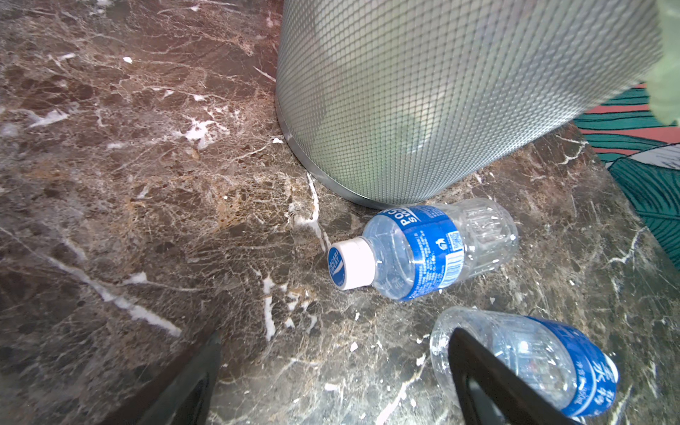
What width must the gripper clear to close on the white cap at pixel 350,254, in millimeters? 33 mm
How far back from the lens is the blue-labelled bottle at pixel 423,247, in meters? 0.156 m
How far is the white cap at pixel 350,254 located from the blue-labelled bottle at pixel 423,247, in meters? 0.048 m
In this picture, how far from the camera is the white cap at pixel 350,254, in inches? 6.0 in
